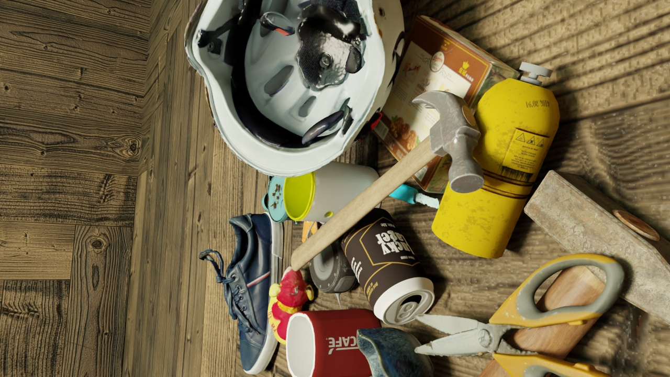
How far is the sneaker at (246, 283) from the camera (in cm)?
86.8
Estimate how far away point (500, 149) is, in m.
0.388
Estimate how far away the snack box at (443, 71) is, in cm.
52.6
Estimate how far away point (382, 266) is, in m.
0.517
